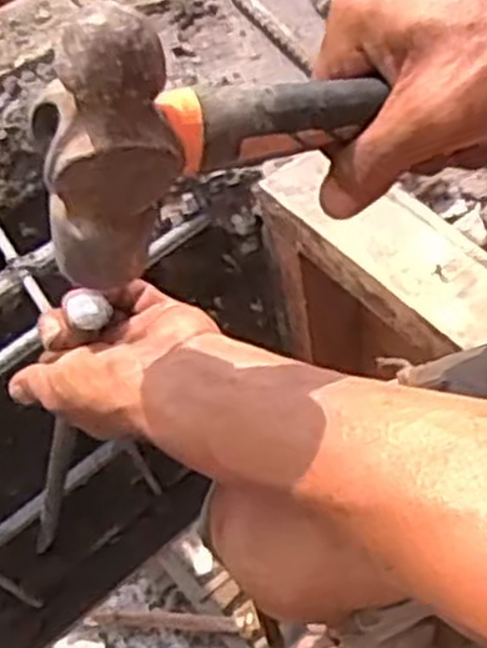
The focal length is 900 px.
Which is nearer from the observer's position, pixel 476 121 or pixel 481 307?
pixel 476 121

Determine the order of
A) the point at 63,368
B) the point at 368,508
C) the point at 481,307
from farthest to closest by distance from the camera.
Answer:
the point at 481,307, the point at 63,368, the point at 368,508

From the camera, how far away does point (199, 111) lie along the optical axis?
1.060 ft

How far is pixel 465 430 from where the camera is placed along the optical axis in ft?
1.053

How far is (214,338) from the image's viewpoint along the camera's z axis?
0.418 metres

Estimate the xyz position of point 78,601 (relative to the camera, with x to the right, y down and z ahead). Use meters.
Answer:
(-0.156, 0.266, 0.877)

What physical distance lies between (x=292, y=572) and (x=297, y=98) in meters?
0.221

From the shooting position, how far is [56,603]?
0.864 m

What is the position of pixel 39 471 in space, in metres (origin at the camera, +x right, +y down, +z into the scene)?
(-0.179, 0.132, 0.824)

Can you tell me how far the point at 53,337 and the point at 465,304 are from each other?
24.8 cm

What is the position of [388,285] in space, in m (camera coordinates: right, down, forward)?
(0.092, -0.024, 0.565)

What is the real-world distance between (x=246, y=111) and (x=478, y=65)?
8.6cm

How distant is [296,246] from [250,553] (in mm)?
261

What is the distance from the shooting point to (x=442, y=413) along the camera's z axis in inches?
13.06

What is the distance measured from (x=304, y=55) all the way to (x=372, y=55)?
1.175 ft

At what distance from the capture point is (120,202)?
330 millimetres

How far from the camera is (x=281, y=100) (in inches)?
13.21

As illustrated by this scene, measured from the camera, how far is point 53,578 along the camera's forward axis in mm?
855

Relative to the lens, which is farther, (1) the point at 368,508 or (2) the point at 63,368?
(2) the point at 63,368

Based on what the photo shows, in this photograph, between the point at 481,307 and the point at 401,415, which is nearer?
the point at 401,415

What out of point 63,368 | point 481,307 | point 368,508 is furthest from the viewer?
point 481,307

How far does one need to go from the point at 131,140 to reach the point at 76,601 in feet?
2.190

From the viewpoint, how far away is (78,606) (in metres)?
0.877
